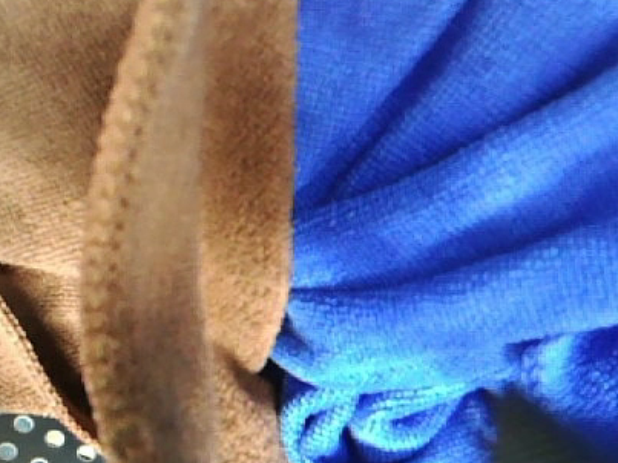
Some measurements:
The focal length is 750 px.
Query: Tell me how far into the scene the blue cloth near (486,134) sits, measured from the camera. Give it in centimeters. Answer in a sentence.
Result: The blue cloth near (486,134) sits 12.3 cm from the camera.
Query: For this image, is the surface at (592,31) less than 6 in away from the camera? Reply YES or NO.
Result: YES.
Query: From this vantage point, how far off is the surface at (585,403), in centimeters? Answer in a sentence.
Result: The range from the camera to the surface at (585,403) is 14.4 cm.
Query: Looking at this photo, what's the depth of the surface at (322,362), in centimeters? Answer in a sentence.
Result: The distance between the lens and the surface at (322,362) is 14.7 cm.
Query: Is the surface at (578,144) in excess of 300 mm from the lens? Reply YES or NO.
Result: NO.
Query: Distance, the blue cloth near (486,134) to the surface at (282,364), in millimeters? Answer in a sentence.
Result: The 3D distance between the blue cloth near (486,134) and the surface at (282,364) comes to 62 mm.
